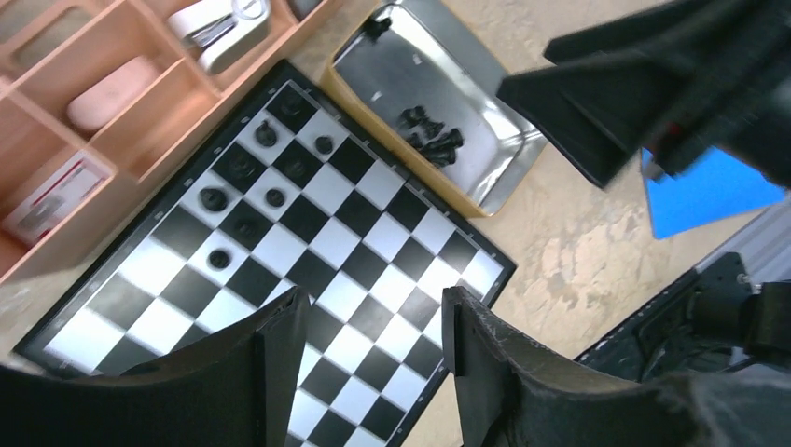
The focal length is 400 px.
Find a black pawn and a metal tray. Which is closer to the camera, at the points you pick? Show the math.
Black pawn: at (213, 195), depth ≈ 29.6 cm
Metal tray: at (402, 72), depth ≈ 36.8 cm
Comparison: 29.6 < 36.8
Answer: black pawn
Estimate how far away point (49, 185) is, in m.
0.27
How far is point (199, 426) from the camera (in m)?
0.07
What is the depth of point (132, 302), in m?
0.28
